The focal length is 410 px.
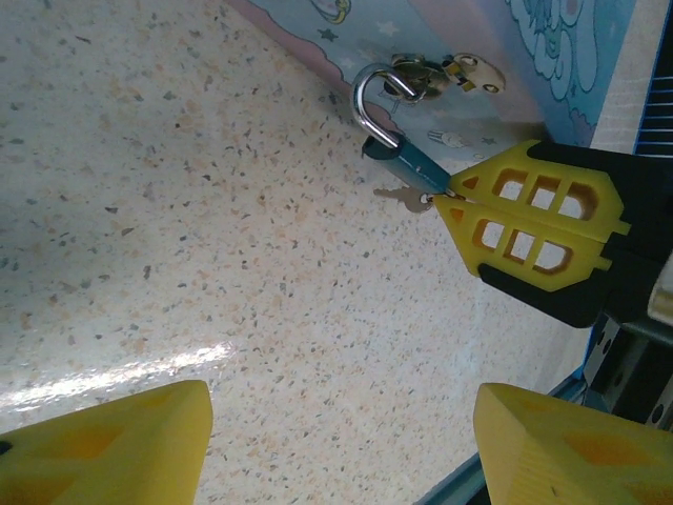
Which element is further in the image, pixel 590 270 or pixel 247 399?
pixel 247 399

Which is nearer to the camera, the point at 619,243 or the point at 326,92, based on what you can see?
the point at 619,243

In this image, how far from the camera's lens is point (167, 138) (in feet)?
0.404

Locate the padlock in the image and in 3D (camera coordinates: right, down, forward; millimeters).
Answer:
(404, 159), at (22, -30, 135)

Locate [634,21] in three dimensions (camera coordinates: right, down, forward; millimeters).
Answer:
(322, -249, 439)

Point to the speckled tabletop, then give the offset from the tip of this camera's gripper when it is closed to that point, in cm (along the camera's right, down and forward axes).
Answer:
[210, 210], offset (-4.4, -4.8, 4.5)

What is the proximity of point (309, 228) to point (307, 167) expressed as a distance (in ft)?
0.082

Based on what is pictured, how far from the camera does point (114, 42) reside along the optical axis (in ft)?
0.355

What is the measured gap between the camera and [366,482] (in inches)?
9.60

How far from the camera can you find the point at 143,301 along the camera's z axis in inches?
5.04

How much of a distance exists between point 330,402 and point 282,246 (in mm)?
90

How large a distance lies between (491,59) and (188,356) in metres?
0.133

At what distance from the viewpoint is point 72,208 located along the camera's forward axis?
0.359 feet

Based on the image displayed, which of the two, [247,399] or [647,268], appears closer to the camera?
[647,268]

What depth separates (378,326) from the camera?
22.0cm

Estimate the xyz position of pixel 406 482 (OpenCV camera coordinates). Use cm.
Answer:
(4.9, 16.0, 28.2)

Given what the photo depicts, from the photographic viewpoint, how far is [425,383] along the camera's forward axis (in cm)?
27.1

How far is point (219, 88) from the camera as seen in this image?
0.430 feet

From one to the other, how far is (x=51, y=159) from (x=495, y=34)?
11.7 cm
